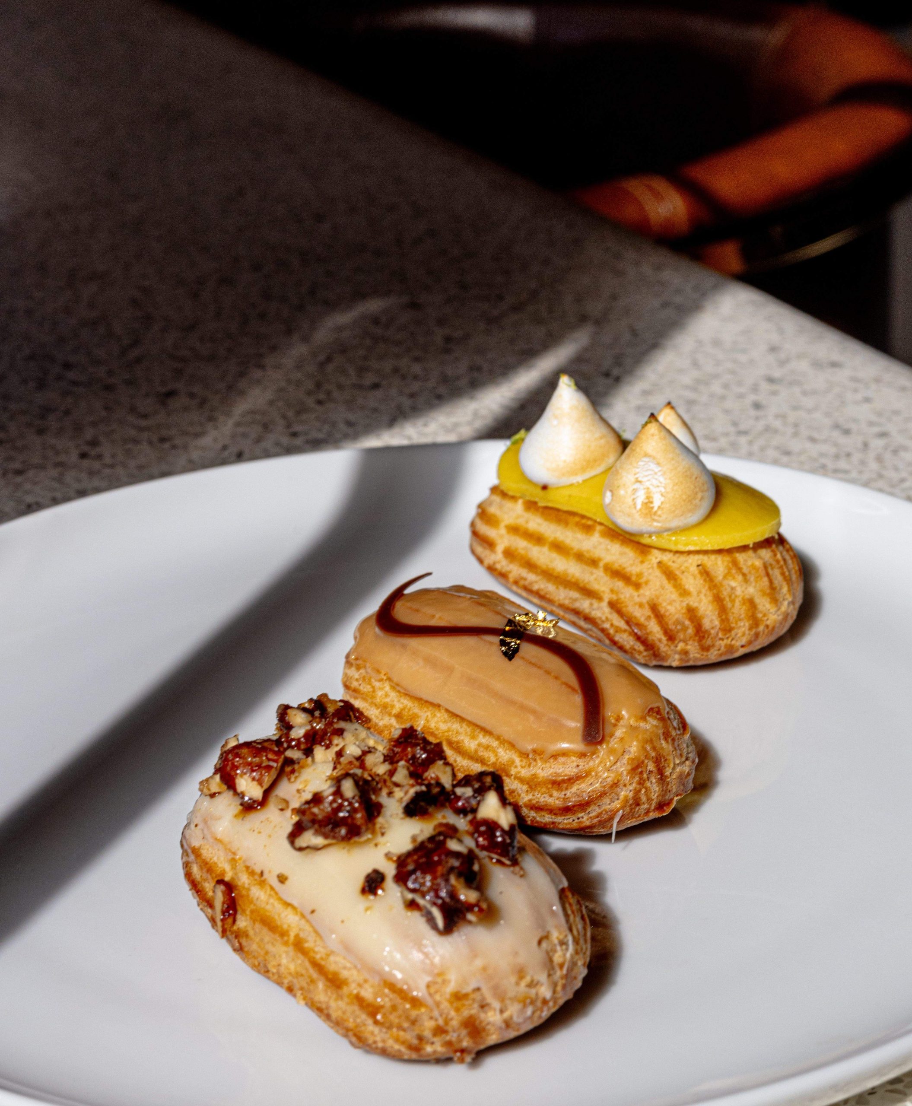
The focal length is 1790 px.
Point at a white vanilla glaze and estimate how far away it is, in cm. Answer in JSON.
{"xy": [387, 913], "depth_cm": 31.4}
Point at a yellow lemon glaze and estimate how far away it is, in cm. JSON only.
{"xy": [710, 533], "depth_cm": 41.4}
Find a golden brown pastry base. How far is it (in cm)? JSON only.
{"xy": [367, 996], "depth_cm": 31.3}
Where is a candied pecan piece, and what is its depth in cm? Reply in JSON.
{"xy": [441, 881], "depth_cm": 31.0}
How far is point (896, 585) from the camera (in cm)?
43.7
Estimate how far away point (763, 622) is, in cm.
41.3
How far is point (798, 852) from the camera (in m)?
0.360
